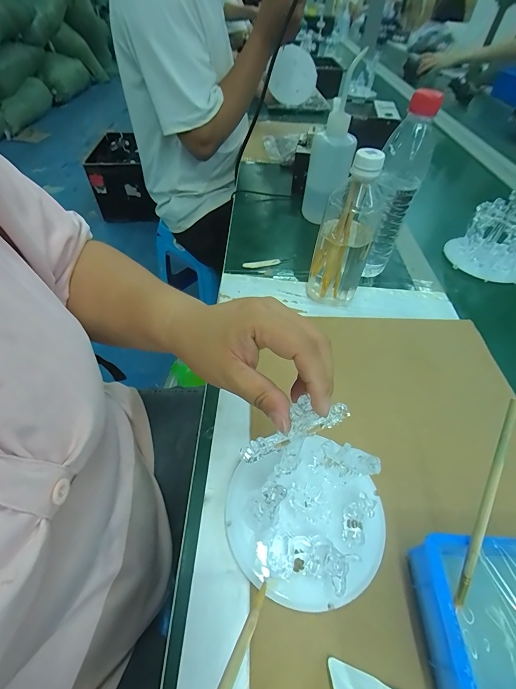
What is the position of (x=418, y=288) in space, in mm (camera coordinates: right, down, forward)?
(248, -87, 486)

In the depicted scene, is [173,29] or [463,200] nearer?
[173,29]

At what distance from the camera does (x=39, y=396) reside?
0.608 ft

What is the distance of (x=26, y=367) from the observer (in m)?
0.19

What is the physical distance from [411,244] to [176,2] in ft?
2.05

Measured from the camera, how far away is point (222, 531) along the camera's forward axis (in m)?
0.26

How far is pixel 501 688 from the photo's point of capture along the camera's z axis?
19.9 cm

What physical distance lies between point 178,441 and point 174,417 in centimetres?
3.9

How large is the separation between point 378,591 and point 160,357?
755 millimetres

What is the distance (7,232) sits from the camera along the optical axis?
220 mm

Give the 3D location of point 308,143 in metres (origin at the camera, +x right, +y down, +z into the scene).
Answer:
(0.100, -0.397, 0.619)

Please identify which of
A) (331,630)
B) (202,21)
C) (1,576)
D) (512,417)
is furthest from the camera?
(202,21)

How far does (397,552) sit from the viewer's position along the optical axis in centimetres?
25.4

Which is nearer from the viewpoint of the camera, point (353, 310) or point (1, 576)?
point (1, 576)

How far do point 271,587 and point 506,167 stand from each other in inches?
44.35

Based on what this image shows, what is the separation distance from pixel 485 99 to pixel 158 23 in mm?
1411

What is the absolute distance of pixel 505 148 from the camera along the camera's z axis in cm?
95.8

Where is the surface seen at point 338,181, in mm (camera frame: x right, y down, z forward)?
(129, -259, 500)

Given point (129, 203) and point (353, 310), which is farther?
point (129, 203)

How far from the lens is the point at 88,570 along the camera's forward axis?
0.26 meters

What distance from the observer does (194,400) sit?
0.47 meters

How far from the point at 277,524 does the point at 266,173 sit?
0.83 m

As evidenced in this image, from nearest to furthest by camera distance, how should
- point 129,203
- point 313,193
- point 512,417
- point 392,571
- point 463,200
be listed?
point 512,417 < point 392,571 < point 313,193 < point 463,200 < point 129,203
